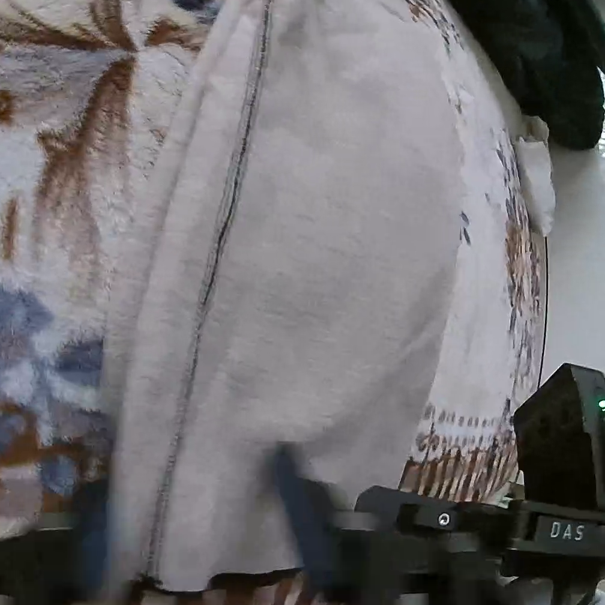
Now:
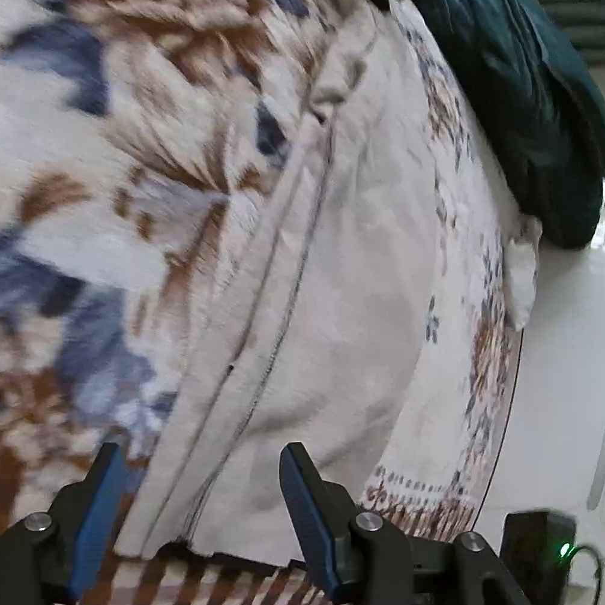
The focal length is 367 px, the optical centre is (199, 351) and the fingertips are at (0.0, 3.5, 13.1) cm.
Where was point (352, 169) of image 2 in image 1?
[304, 3]
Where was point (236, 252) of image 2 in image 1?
[158, 120]
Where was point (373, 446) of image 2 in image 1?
[417, 381]
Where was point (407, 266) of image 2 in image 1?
[418, 126]
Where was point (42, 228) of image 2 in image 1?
out of view
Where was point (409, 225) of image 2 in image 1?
[406, 78]
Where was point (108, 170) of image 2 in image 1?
out of view
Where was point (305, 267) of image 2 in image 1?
[261, 121]
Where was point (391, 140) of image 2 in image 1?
out of view
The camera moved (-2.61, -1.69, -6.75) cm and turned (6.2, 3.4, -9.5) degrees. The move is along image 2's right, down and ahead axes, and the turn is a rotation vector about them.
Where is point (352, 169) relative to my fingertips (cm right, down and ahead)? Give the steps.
Match in image 1: (304, 3)
Lens distortion: too large to triangulate
Depth ≈ 18.0 cm
Right of the camera ≈ 8.8 cm
Down from the camera ≈ -10.5 cm
From the fingertips = (right, down, depth) - fingertips = (8.8, -10.5, 18.0) - (0.0, 3.5, 13.1) = (8.8, -14.0, 4.9) cm
If I closed now, would that point be between the fingertips? no
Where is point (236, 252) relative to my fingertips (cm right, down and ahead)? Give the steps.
Match in image 1: (158, 120)
Lens distortion: too large to triangulate
Depth ≈ 17.6 cm
Right of the camera ≈ 1.8 cm
Down from the camera ≈ -4.9 cm
From the fingertips = (right, down, depth) - fingertips = (1.8, -4.9, 17.6) - (0.0, 3.5, 13.1) = (1.8, -8.4, 4.5) cm
If I closed now, would that point be between the fingertips? no
